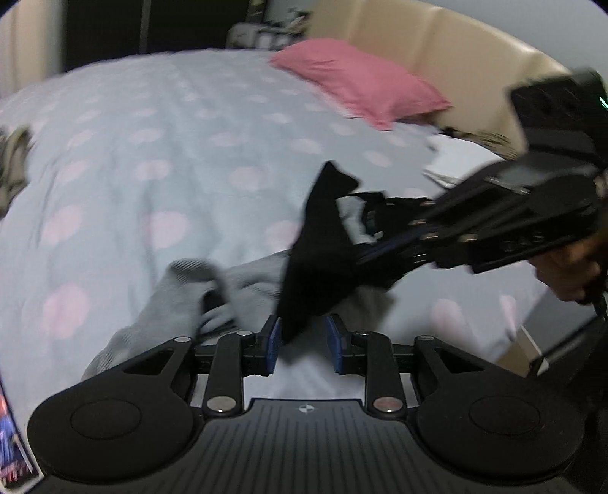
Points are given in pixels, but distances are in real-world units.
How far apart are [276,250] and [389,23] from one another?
51.39 inches

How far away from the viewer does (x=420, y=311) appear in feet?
1.169

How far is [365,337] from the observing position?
0.100m

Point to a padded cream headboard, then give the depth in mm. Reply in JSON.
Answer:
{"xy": [448, 49], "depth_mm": 802}

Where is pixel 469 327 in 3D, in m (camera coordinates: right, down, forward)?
(0.243, 0.111, 0.356)

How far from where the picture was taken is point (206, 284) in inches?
9.98

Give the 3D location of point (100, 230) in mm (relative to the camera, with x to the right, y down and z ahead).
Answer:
(-278, -30, 310)

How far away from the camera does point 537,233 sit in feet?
0.319

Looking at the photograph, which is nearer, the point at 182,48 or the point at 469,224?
the point at 469,224

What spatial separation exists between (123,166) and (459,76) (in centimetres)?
113.9

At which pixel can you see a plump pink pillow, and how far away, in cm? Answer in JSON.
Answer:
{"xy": [361, 81], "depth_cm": 81.7}

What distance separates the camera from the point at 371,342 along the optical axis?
0.310 ft

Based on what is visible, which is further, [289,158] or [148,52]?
[148,52]

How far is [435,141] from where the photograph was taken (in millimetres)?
747

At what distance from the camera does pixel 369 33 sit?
3.552 feet

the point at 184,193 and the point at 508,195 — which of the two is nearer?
the point at 508,195

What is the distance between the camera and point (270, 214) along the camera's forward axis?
411mm

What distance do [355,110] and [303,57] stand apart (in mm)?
402

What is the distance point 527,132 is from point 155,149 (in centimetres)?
56.3
